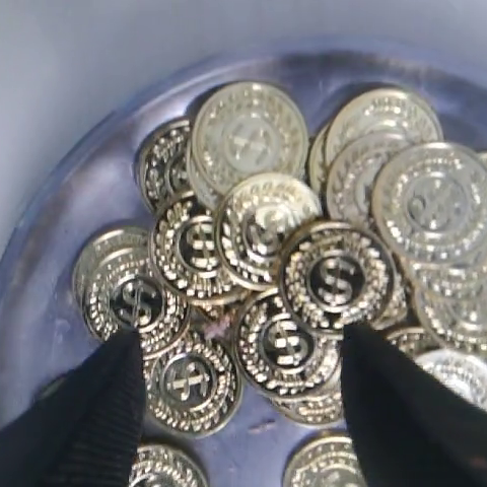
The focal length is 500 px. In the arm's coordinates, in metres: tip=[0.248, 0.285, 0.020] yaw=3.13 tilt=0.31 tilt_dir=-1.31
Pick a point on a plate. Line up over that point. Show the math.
Plate: at (35, 337)
Spot straight below the gripper: (247, 328)
Offset right in the picture ≈ -0.066 m
Offset up in the picture ≈ -0.005 m
Picture right, in the arm's axes = (cos(yaw), sin(yaw)) = (cos(3.13), sin(3.13)) = (-1.000, 0.012)
Picture up, in the arm's axes = (-sin(yaw), cos(yaw)) = (-0.012, -1.000)
Move = offset right × picture right + offset up × picture up = -0.066 × (-1.000, 0.012) + (-0.005) × (-0.012, -1.000) = (0.066, 0.004) m
New position = tip + move = (0.248, 0.285) + (0.066, 0.004) = (0.314, 0.289) m
Length of the move = √(0.066² + 0.004²) = 0.066 m
Lined up before the move (within 0.02 m)? 0.066 ≥ 0.02, so no
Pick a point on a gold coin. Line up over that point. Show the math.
Gold coin: at (271, 203)
Spot straight below the gripper: (247, 328)
Offset right in the picture ≈ 0.007 m
Offset up in the picture ≈ 0.038 m
Picture right, in the arm's axes = (cos(yaw), sin(yaw)) = (cos(3.13), sin(3.13)) = (-1.000, 0.012)
Picture up, in the arm's axes = (-sin(yaw), cos(yaw)) = (-0.012, -1.000)
Move = offset right × picture right + offset up × picture up = 0.007 × (-1.000, 0.012) + 0.038 × (-0.012, -1.000) = (-0.007, -0.038) m
New position = tip + move = (0.248, 0.285) + (-0.007, -0.038) = (0.241, 0.247) m
Length of the move = √((-0.007)² + (-0.038)²) = 0.039 m
Lined up before the move (within 0.02 m)? 0.039 ≥ 0.02, so no
